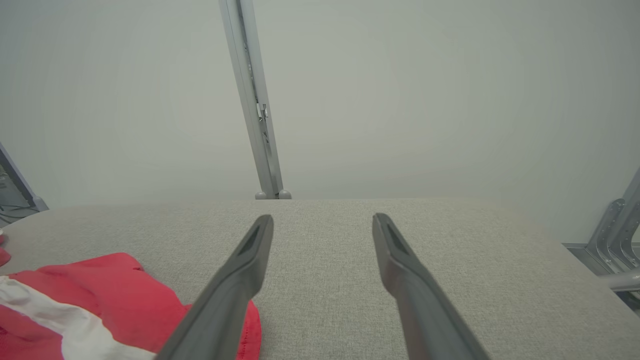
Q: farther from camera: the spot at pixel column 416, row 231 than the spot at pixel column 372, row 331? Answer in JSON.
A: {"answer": true}
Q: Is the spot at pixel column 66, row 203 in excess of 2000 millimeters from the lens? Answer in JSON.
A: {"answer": false}
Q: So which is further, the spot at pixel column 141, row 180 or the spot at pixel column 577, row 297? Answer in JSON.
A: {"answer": "spot at pixel column 141, row 180"}
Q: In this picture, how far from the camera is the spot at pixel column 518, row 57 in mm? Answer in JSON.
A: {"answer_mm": 529}
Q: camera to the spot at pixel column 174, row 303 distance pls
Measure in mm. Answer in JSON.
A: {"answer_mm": 196}
